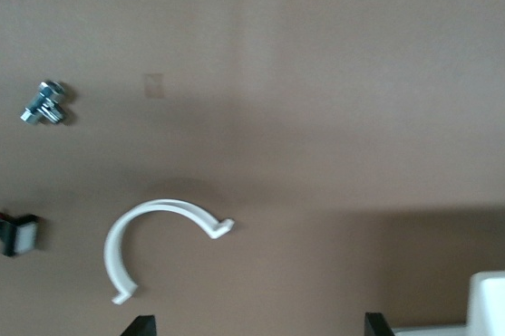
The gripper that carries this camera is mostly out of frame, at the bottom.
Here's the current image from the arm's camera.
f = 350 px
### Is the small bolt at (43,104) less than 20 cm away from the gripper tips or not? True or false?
False.

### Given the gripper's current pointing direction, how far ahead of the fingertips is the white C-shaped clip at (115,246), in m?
0.299 m ahead.

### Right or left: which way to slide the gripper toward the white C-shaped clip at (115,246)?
For the white C-shaped clip at (115,246), it's left.

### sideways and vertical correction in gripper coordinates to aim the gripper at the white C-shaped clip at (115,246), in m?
It's 0.216 m left and 0.043 m down.

